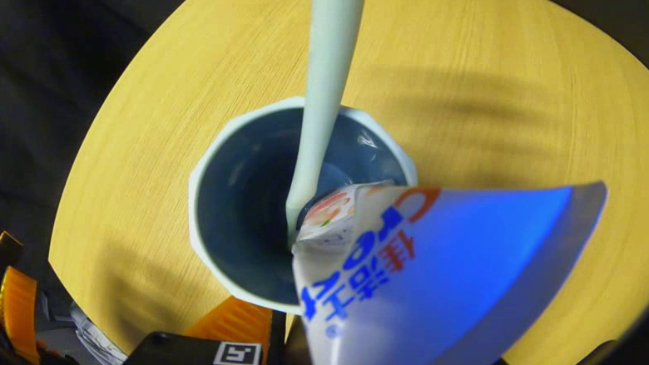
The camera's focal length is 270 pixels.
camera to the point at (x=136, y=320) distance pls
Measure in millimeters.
223 millimeters
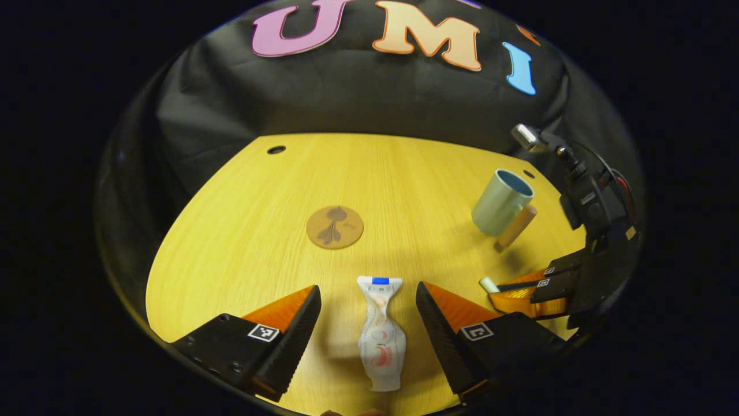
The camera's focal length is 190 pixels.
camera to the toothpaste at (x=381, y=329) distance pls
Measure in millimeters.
136 millimeters
